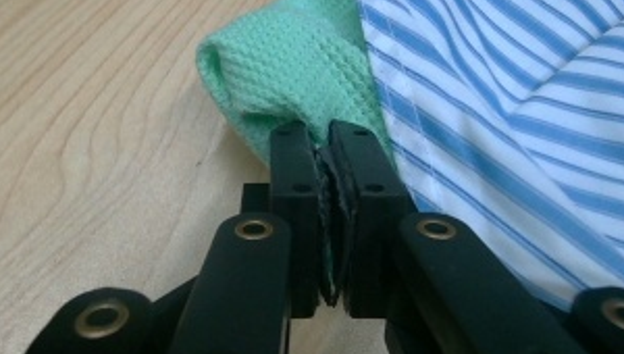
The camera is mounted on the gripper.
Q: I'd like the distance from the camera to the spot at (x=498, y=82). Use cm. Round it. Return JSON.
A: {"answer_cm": 12}
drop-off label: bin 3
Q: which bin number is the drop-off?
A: The drop-off is bin 3.
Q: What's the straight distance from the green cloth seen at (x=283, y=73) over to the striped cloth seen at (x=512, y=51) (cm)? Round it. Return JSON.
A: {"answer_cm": 7}
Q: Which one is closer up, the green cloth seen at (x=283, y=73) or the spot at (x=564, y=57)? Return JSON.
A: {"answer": "green cloth seen at (x=283, y=73)"}
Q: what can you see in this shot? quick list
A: A black gripper, two pieces of fabric (one mint green, one blue and white), and a light wood-grain surface.
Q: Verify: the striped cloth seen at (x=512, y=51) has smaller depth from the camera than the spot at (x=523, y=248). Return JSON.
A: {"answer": false}
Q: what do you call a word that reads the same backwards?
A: a palindrome
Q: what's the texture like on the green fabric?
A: It has a bumpy, woven or knit-looking texture.
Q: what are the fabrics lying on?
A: a light wood-grain surface
